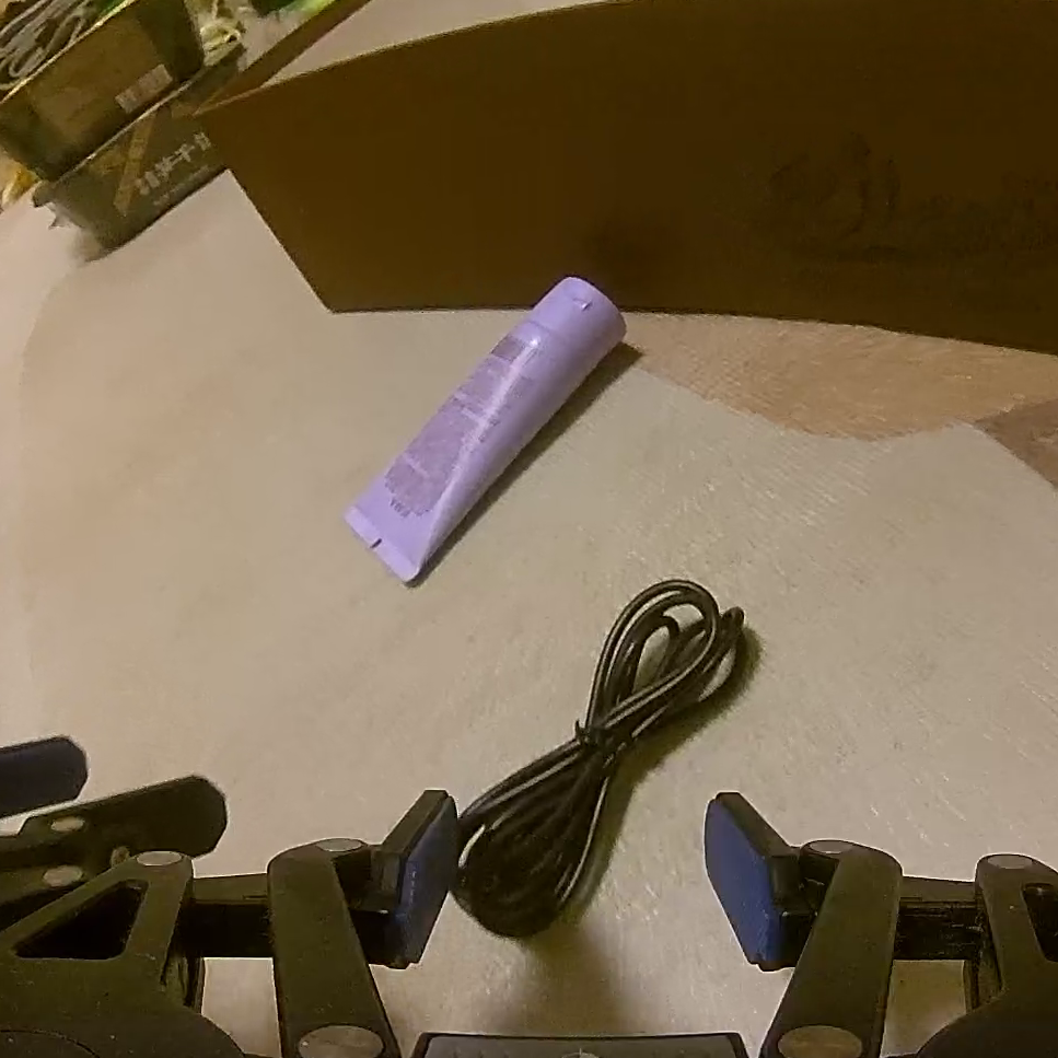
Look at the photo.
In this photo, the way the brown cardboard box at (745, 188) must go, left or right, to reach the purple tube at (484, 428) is left.
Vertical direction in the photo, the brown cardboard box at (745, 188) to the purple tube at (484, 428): down.
